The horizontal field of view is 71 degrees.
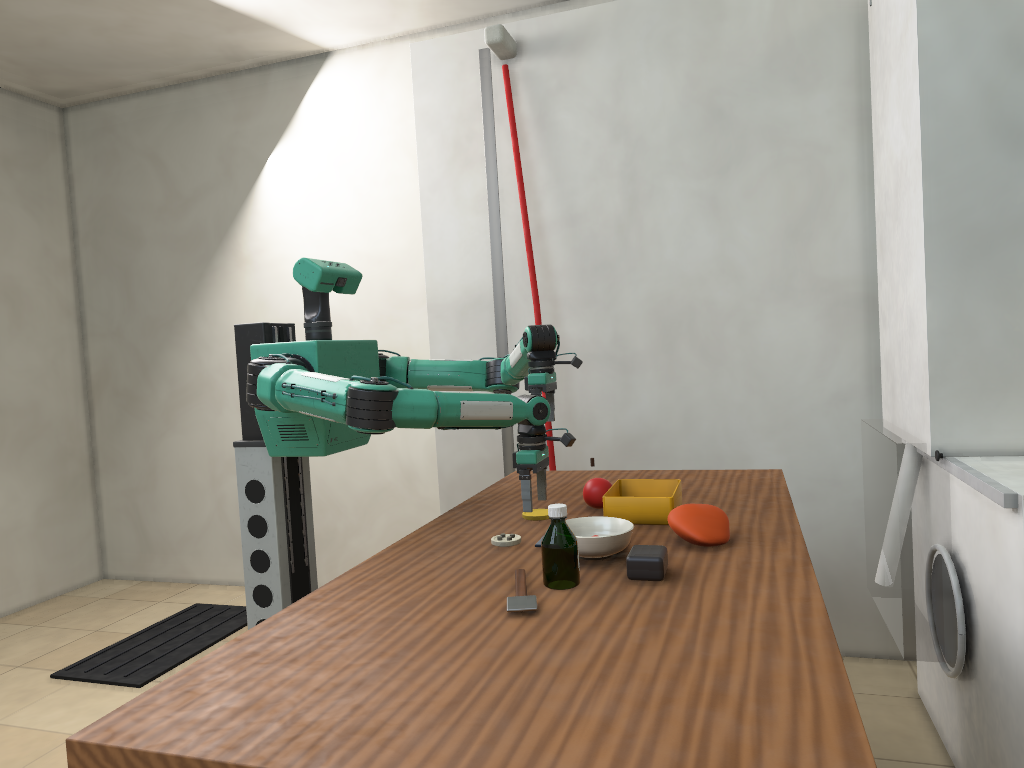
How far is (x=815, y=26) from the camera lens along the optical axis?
2495mm

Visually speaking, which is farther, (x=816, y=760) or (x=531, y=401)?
(x=531, y=401)

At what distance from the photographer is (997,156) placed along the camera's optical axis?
1.726 meters

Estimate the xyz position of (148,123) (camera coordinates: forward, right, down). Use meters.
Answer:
(3.850, -1.963, -1.407)

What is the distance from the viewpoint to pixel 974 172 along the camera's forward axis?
174.3 centimetres

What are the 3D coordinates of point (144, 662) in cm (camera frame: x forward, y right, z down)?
(288.3, -148.6, 112.6)

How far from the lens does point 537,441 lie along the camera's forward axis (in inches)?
62.80

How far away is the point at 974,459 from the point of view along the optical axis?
68.68 inches

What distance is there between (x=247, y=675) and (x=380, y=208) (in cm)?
286.6

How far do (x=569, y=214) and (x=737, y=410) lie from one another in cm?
99.1

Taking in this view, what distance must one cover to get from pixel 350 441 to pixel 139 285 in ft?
8.722

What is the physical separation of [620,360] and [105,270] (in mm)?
3020

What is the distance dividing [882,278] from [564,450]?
1.288 meters

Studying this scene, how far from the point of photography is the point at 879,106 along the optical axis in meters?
2.242

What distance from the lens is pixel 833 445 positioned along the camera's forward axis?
8.405 ft

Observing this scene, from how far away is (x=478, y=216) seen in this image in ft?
9.564

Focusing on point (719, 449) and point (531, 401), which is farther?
point (719, 449)

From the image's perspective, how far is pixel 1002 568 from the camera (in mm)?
1482

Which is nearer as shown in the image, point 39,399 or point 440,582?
point 440,582

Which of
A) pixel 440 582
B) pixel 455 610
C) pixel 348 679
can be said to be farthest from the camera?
pixel 440 582

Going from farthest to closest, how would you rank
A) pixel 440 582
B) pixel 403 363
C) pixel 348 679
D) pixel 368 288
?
pixel 368 288 → pixel 403 363 → pixel 440 582 → pixel 348 679

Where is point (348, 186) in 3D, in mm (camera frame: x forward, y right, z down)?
(3509, -805, -972)

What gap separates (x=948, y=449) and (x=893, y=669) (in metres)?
1.092
